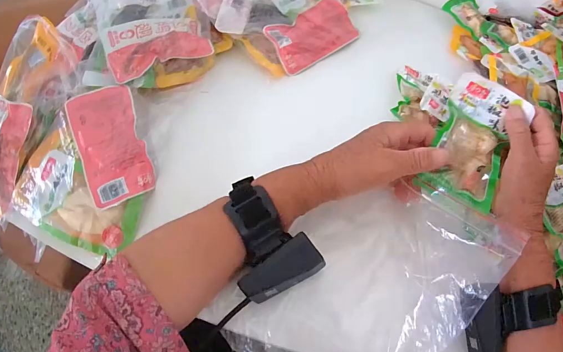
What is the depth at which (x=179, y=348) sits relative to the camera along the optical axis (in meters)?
0.246

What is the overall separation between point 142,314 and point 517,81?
18.83 inches

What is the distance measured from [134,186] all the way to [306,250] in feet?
0.600

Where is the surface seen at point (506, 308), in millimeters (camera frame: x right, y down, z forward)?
(195, 111, 234)

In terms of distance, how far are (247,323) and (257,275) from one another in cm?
4.5

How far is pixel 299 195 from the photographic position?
10.94 inches

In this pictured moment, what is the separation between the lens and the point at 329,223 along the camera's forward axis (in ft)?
1.048

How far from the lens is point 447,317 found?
25.7 cm

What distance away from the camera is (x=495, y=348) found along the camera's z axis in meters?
0.223

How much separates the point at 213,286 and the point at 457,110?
0.856 ft

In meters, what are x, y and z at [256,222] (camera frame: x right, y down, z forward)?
(-0.020, 0.036, 0.268)

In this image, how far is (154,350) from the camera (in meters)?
0.225

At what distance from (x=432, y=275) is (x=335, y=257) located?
0.293ft

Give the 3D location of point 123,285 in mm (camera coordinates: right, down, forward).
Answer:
(-122, 76, 231)

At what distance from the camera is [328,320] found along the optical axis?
0.275 m

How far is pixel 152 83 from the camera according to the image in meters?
0.389

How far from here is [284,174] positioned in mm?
282
